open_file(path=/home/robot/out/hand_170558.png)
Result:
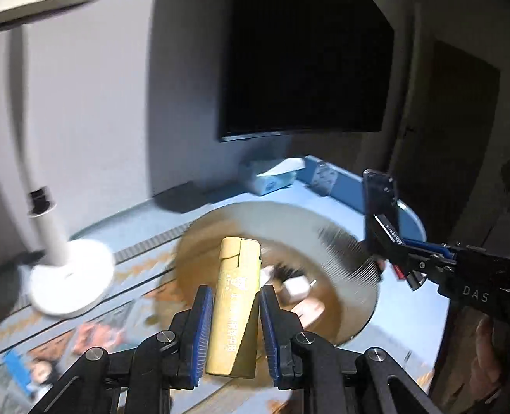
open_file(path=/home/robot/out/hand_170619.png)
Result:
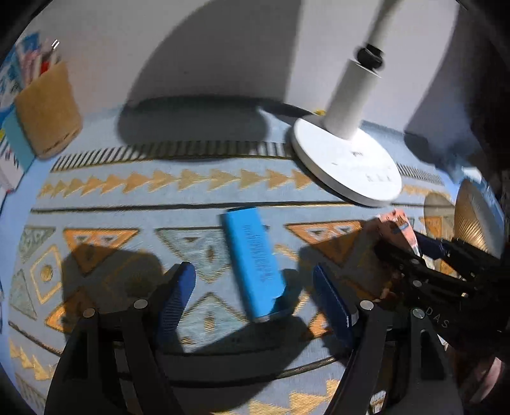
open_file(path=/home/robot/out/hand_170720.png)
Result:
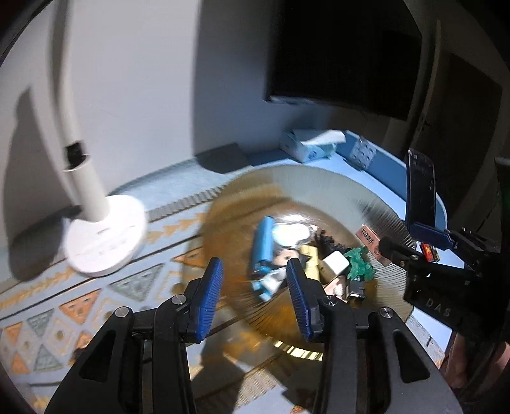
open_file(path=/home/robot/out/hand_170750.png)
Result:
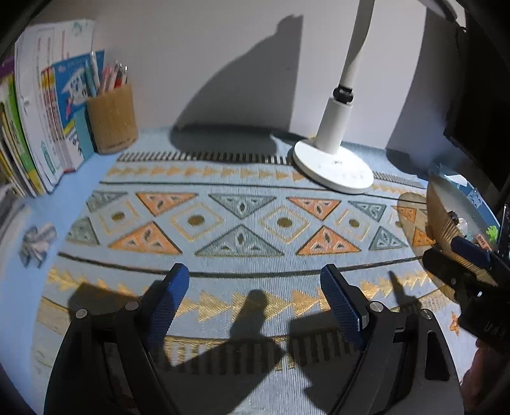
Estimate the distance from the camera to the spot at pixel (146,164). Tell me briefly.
Estimated at 271 millimeters.
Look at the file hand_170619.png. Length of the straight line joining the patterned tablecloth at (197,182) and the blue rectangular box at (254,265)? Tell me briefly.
~88 millimeters
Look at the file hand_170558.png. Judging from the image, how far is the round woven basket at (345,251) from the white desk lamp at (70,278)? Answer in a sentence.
I get 425 millimeters.
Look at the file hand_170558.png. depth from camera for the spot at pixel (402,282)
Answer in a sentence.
It's 379 millimeters away.
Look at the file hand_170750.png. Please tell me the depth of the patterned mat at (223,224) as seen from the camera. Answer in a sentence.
The patterned mat at (223,224) sits about 210 millimeters away.
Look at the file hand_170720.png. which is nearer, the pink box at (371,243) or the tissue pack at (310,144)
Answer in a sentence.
I'd say the pink box.
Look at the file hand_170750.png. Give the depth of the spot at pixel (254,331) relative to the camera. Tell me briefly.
136 millimeters or so.
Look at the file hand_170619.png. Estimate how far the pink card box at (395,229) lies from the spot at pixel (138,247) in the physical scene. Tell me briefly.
About 215 millimeters, straight-line.
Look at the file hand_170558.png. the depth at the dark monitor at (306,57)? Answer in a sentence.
It's about 433 millimeters away.
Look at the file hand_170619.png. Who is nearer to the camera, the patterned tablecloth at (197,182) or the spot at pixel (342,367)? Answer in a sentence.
It looks like the spot at pixel (342,367) is nearer.
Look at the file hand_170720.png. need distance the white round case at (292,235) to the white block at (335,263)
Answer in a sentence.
It's about 71 millimeters.
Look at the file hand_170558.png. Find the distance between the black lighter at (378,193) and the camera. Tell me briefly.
391 millimeters.
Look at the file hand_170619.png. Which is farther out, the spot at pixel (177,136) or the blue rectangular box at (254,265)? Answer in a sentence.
The farther one is the spot at pixel (177,136).
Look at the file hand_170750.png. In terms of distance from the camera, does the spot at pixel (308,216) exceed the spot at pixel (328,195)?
no
